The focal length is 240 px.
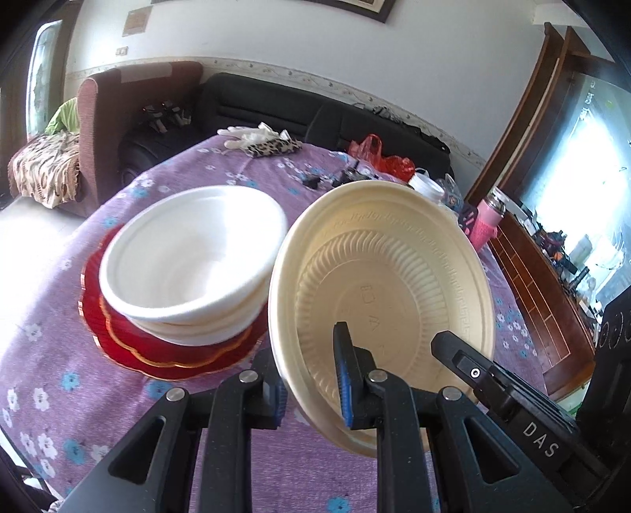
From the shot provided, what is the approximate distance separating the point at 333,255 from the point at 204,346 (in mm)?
131

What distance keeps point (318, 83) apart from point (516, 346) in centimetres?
179.0

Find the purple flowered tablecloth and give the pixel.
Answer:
(59, 355)

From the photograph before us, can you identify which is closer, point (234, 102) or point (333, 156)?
point (333, 156)

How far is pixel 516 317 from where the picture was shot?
0.420 m

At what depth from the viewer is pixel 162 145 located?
37.96 inches

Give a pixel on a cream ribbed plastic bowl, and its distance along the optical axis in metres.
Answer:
[394, 268], 0.158 metres

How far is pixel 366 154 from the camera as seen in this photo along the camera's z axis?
1109 mm

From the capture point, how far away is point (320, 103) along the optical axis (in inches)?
50.65

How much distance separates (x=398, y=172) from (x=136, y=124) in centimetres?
149.7

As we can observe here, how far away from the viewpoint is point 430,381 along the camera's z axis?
0.136 metres

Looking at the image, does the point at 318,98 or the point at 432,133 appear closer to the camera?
the point at 318,98

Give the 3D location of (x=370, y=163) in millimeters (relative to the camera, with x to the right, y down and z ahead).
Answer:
(283, -519, 1127)

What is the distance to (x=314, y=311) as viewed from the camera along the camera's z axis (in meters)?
0.132

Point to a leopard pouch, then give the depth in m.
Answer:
(272, 148), 0.546 m

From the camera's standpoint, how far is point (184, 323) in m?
0.121

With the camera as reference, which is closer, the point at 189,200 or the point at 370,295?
the point at 370,295

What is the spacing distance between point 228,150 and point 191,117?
118.9 cm

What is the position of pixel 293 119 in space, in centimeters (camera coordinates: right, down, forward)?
(-13.6, -91.2, 131.5)

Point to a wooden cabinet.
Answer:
(544, 284)

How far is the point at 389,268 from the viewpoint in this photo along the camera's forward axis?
0.156 m

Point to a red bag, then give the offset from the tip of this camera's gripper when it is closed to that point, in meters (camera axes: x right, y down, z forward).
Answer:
(375, 154), offset (0.305, -0.598, 0.979)
